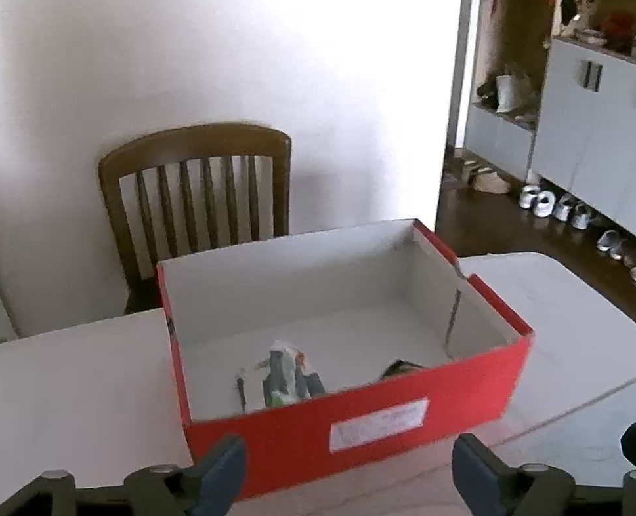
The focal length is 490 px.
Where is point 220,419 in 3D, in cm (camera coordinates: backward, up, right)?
(-29.7, -10.2, -6.3)

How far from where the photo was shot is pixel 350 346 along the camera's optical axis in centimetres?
51.8

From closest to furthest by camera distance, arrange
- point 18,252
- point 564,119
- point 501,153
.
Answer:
1. point 18,252
2. point 564,119
3. point 501,153

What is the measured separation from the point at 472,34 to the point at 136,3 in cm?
245.6

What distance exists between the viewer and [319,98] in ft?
3.966

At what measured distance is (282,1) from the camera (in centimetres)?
104.6

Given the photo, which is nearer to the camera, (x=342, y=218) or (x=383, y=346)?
(x=383, y=346)

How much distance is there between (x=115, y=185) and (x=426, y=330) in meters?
0.835

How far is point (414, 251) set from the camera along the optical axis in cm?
54.7

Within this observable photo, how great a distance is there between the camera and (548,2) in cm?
239.1

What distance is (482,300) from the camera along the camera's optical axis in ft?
1.409

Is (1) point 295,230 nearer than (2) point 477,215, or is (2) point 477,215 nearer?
(1) point 295,230

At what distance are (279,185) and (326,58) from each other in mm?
346

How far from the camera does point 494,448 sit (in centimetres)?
40.0

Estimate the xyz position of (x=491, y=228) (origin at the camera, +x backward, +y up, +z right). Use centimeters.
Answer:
(-244.1, 16.9, 89.3)

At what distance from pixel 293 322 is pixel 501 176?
2606 millimetres

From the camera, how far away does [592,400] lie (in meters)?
0.445

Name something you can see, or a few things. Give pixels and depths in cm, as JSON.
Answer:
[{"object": "small packet", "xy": [283, 378], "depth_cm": 40.8}, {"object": "red box", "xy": [356, 421], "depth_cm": 34.3}]
